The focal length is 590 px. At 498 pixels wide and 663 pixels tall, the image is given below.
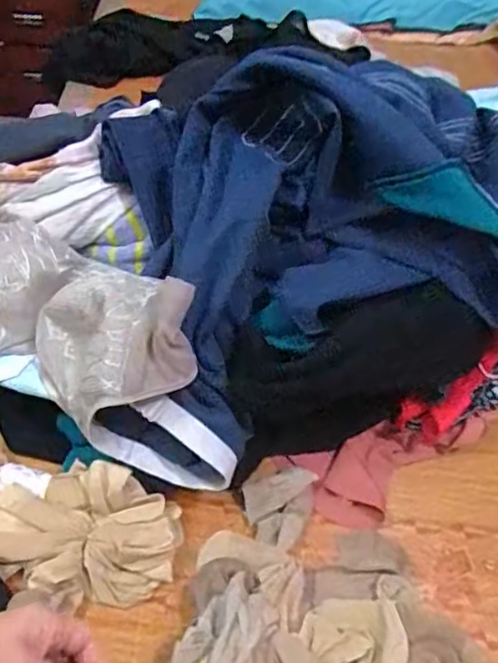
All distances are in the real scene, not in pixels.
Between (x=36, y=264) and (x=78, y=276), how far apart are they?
0.045 metres

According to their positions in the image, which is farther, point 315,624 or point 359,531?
point 359,531

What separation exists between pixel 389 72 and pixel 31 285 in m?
0.415

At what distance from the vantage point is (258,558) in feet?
1.907

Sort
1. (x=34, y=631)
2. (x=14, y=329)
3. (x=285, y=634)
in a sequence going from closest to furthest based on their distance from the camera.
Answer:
(x=34, y=631), (x=285, y=634), (x=14, y=329)

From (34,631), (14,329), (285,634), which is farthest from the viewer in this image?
(14,329)

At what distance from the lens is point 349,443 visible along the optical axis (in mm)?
669

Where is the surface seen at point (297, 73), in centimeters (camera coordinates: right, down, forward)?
(4.3, -23.5, 54.3)

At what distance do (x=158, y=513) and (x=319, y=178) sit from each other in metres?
0.361

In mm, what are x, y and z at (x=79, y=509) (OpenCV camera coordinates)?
(-164, 172, 564)

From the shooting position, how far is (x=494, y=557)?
626 mm

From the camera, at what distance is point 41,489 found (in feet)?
1.889

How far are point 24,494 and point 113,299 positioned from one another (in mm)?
209

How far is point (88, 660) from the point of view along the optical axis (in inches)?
15.75

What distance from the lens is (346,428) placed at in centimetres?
65.9

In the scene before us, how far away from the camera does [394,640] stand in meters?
0.549

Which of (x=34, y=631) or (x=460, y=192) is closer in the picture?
(x=34, y=631)

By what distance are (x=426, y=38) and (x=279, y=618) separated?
1194mm

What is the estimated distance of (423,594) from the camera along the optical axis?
23.39 inches

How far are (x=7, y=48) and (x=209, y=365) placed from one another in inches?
57.35

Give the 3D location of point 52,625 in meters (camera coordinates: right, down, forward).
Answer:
(-0.127, 0.189, 0.377)

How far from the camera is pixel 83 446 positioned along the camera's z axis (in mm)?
618

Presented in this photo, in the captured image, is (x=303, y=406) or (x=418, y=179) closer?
(x=418, y=179)
